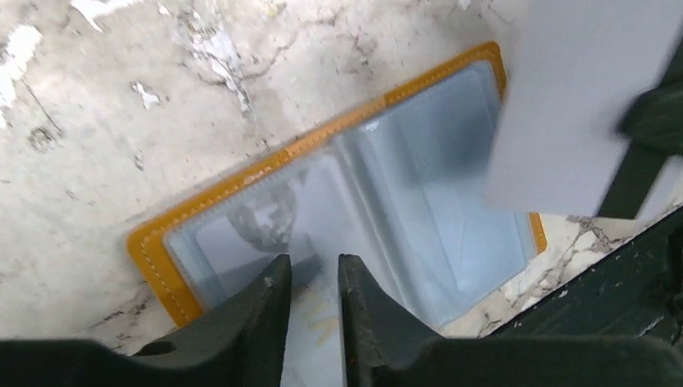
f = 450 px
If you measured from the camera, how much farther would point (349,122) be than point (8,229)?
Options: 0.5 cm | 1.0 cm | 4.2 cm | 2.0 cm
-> 4.2 cm
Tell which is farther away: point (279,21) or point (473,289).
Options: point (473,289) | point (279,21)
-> point (473,289)
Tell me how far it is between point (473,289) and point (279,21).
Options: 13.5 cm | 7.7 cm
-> 13.5 cm
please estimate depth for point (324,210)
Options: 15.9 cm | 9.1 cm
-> 15.9 cm
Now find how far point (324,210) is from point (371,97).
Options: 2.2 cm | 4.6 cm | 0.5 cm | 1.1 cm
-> 4.6 cm
